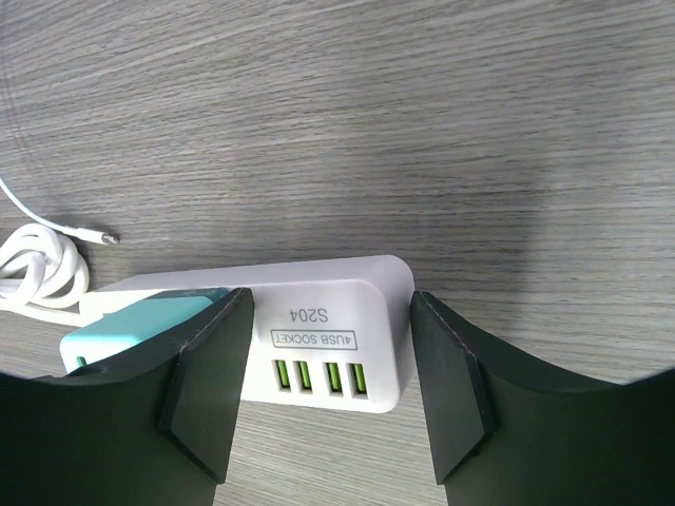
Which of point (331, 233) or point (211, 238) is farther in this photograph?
point (211, 238)

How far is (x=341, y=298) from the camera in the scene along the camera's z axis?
0.14m

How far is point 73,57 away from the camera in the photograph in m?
0.20

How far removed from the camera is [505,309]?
0.14 m

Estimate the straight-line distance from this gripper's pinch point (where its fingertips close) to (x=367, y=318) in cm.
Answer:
2.1

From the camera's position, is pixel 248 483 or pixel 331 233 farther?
pixel 248 483

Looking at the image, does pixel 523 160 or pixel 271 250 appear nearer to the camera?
pixel 523 160

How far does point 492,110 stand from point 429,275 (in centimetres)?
6.0

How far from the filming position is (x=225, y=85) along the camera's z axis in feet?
0.56

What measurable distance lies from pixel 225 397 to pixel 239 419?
0.11 m

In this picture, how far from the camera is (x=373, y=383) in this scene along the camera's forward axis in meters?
0.14

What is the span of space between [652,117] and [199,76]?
163mm

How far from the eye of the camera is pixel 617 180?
0.401ft

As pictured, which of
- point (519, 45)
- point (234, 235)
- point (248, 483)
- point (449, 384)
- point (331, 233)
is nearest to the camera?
point (449, 384)

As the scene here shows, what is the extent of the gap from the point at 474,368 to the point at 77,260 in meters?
0.23

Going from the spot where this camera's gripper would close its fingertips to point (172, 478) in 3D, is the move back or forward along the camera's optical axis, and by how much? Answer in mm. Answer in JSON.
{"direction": "back", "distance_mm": 69}

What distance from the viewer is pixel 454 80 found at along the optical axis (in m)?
0.13

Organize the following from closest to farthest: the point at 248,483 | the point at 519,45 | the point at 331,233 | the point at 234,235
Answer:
the point at 519,45
the point at 331,233
the point at 234,235
the point at 248,483

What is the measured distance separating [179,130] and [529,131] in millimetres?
145

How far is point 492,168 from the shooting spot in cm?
13.6

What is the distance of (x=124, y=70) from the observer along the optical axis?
0.19 meters

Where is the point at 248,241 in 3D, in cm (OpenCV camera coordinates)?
(-4.1, -0.5, 18.5)

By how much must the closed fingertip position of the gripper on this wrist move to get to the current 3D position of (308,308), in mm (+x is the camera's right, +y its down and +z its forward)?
(-8, 1, -8)

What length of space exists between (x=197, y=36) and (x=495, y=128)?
0.412ft

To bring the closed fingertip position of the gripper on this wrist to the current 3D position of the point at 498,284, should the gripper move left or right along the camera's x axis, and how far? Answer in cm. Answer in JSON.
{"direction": "right", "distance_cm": 5.8}

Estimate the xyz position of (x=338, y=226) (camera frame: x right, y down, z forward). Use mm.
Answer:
(0, -10, 164)

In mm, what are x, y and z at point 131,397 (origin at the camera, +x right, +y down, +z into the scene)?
(-33, 23, 64)
